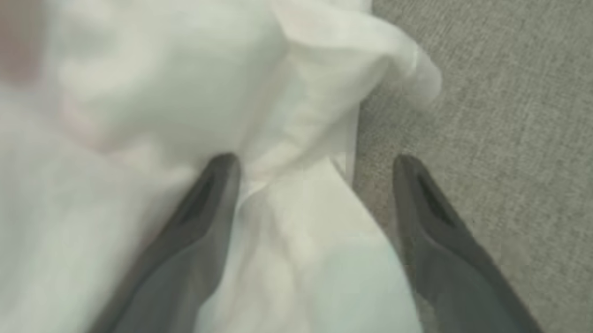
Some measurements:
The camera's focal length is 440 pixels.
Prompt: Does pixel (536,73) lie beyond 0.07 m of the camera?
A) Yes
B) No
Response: A

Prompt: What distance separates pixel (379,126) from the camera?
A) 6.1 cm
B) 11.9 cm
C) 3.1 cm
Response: B

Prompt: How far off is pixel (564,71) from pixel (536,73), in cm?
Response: 0.9 cm.

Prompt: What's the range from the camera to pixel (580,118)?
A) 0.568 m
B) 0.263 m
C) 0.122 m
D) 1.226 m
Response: C

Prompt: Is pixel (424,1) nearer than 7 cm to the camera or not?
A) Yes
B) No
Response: B

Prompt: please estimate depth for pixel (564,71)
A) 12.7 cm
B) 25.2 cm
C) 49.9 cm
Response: A

